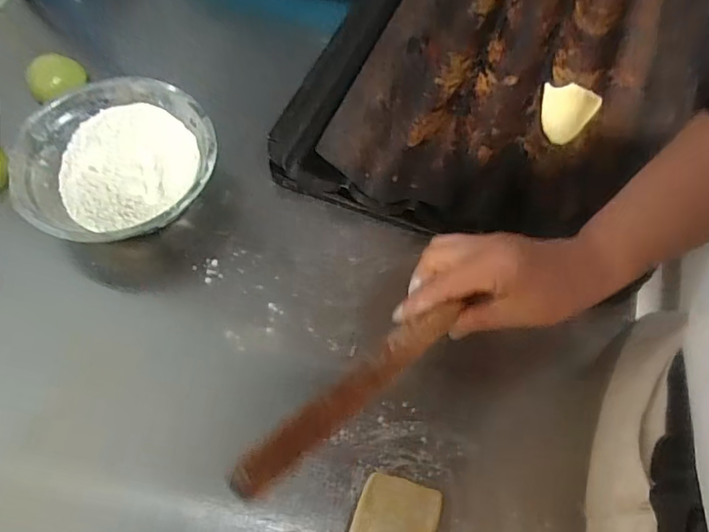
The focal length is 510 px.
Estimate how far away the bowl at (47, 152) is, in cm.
51.2
